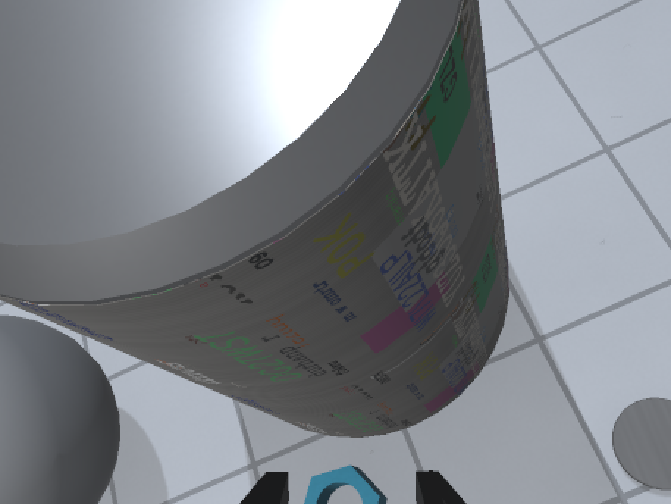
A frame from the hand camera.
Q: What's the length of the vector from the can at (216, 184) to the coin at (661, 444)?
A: 120 mm.
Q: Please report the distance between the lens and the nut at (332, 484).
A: 146 mm.
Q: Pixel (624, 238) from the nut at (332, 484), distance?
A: 89 mm.
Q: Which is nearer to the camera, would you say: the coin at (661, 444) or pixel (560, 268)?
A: The coin at (661, 444).
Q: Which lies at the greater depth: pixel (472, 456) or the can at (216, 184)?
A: Pixel (472, 456).
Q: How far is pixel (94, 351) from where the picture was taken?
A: 185 mm.
